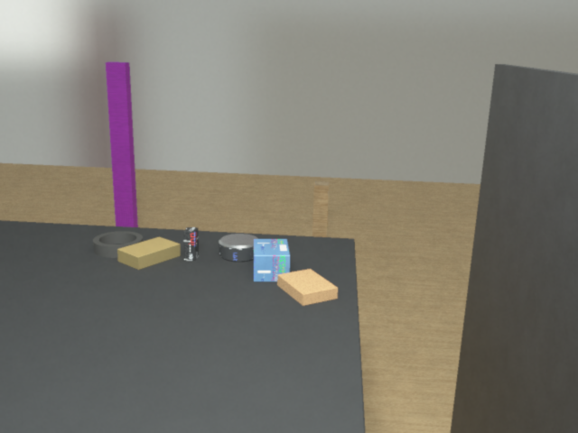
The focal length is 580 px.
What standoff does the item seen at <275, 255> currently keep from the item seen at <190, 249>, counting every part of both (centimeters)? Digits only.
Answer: 12
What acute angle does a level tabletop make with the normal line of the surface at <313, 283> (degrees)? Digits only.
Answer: 90
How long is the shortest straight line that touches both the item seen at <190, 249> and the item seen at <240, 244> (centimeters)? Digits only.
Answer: 4
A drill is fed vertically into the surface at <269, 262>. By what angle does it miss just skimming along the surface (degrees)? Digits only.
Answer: 0
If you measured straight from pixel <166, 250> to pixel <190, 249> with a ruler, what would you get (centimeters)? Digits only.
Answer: 5
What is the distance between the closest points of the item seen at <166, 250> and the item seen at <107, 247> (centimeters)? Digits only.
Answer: 1
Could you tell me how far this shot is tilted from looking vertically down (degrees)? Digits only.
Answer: 73
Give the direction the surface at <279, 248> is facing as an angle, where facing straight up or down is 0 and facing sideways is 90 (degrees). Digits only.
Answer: 0
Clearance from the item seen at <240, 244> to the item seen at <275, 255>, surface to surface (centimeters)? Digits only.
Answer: 1
